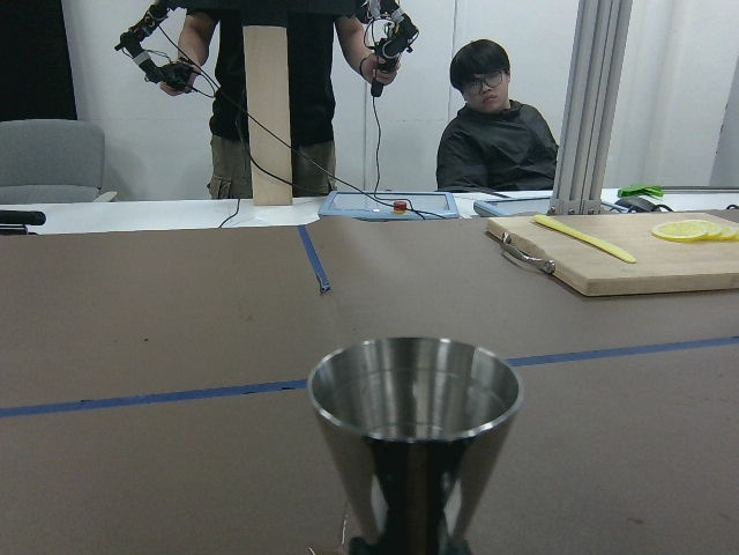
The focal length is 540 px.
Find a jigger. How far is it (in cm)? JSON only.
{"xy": [394, 453], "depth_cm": 15.9}
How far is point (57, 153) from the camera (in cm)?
204.5
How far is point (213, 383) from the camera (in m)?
0.342
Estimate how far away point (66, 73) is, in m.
2.176
